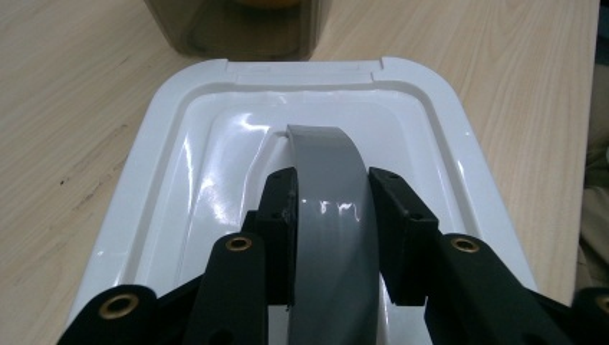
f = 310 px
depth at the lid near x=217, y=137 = 6.0 inches
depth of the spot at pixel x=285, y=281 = 2.8 inches
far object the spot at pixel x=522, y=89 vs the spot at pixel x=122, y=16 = The spot at pixel x=122, y=16
